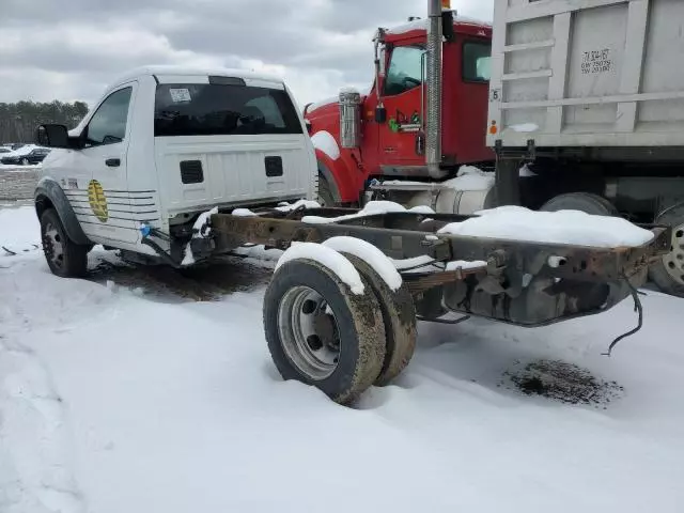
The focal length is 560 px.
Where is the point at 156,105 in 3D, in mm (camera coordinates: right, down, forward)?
(-1627, -1327, 4949)

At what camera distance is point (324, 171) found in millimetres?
8617

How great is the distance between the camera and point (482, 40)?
24.9 feet

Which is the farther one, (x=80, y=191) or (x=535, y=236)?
(x=80, y=191)

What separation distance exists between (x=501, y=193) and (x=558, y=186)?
63 centimetres

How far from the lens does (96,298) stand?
5258 mm

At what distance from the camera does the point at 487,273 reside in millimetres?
2908

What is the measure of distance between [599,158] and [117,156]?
4541mm

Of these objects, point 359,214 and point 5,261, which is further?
point 5,261

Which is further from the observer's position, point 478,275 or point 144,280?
point 144,280

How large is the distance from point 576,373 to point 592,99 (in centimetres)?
287

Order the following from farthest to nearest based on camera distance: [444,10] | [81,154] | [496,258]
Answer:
[444,10] → [81,154] → [496,258]

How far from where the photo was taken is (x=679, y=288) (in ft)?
16.7

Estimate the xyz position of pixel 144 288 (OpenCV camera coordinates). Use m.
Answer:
(-2.03, 0.32, 5.80)

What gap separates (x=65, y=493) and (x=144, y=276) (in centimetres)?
427

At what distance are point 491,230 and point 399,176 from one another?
17.1 feet

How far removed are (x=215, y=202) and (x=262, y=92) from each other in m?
1.35

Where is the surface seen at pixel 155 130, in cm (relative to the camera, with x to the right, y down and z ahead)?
(-162, -109, 491)

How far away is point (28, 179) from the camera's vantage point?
1024 inches

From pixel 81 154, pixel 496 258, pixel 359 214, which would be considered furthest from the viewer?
pixel 81 154

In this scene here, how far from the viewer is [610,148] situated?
5.30 m

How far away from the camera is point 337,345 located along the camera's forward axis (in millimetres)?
3271

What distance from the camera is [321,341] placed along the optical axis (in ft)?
10.8
